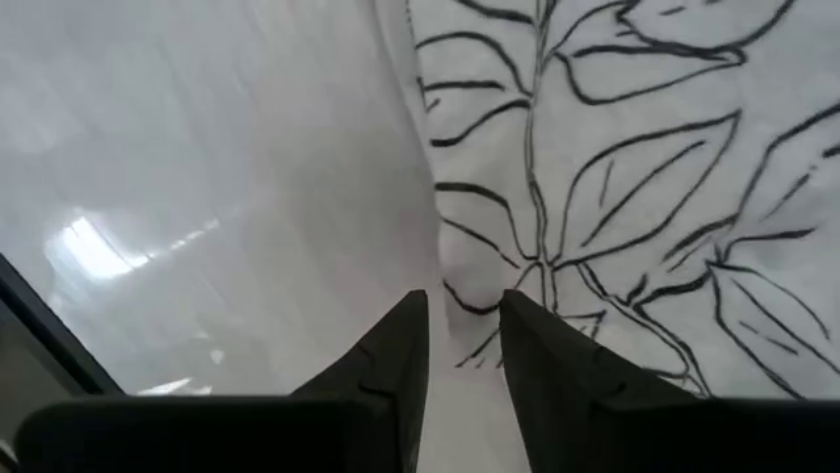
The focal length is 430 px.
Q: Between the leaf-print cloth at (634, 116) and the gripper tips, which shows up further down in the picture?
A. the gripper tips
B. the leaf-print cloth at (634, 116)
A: A. the gripper tips
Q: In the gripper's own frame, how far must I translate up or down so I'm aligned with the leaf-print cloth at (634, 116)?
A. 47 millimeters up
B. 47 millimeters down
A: A. 47 millimeters up
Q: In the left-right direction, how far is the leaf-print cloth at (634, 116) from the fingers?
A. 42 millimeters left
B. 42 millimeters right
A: B. 42 millimeters right
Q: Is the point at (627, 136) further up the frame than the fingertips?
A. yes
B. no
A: A. yes
